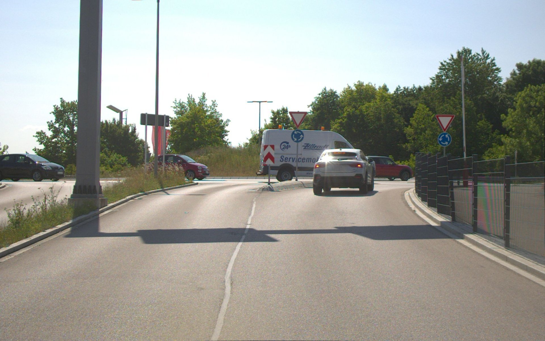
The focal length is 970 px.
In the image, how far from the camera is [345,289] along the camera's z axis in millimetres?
10854

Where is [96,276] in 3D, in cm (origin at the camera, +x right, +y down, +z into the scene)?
(-221, 138, 1236)

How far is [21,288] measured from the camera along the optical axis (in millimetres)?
11275

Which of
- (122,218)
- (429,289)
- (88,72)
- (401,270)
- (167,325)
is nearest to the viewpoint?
(167,325)

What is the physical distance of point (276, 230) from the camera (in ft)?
62.1

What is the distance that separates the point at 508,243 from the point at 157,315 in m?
7.54

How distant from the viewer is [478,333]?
27.0 feet

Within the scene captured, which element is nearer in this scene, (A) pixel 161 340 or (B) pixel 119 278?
(A) pixel 161 340

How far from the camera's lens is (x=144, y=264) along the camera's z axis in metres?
13.4

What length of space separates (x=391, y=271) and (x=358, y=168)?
19874 millimetres

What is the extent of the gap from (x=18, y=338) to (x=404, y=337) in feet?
10.7

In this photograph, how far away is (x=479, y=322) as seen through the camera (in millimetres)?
8862

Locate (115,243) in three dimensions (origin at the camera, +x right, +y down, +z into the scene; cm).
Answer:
(-266, 129, 1664)

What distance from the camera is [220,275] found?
1224cm

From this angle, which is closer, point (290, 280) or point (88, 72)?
point (290, 280)

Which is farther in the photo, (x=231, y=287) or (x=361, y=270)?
(x=361, y=270)

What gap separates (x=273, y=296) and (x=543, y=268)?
3.74 m

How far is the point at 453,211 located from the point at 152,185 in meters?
16.1

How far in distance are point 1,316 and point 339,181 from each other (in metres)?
23.6

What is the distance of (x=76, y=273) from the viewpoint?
12.6 m

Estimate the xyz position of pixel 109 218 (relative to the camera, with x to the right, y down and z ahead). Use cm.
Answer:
(-367, 117, 2213)

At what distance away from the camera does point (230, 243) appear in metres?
16.3

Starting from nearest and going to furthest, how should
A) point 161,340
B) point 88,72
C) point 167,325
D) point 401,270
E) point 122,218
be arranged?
point 161,340
point 167,325
point 401,270
point 122,218
point 88,72
